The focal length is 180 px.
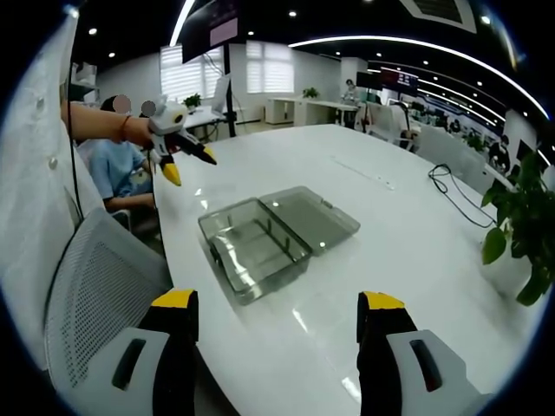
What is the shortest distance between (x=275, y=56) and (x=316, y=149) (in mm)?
5402

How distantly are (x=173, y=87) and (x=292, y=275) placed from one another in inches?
206.66

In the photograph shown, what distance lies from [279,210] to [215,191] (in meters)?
0.201

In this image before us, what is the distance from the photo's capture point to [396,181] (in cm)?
50.8

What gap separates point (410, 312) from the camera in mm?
189

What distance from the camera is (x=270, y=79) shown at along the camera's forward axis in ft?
14.149

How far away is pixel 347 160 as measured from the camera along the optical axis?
621 mm

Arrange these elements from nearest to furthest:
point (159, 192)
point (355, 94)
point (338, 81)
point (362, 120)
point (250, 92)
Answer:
point (159, 192) → point (355, 94) → point (362, 120) → point (250, 92) → point (338, 81)

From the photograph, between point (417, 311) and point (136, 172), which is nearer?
point (417, 311)

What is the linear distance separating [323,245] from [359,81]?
4.080 m

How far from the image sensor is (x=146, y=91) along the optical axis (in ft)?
9.789

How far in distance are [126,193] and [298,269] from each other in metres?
1.080

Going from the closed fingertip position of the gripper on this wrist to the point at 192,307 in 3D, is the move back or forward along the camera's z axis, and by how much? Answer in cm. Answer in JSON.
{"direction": "back", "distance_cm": 4.0}

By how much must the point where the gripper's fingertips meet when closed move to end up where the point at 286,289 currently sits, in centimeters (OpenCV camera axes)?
(0.8, 4.7, 11.6)

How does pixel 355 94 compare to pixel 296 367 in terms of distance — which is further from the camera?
pixel 355 94

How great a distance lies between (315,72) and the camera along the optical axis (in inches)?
183.92

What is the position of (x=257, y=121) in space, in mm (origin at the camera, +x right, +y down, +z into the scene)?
(-613, -2650, 4888)

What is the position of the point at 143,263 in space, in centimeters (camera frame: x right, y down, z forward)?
(-21.0, 8.1, 22.2)

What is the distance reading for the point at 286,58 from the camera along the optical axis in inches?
161.36

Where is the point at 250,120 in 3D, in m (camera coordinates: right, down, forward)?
(-0.803, -2.633, 4.783)

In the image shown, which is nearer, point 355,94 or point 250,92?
point 355,94

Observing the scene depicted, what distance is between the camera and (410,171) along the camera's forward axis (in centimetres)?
59.4

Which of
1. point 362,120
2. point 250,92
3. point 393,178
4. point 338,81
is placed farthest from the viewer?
point 338,81

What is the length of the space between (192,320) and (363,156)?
77.3 centimetres

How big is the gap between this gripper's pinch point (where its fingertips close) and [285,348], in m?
0.111

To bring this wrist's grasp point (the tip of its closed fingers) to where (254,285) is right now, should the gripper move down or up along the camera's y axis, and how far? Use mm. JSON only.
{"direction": "down", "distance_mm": 23}

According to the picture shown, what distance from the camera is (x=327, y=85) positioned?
16.608 feet
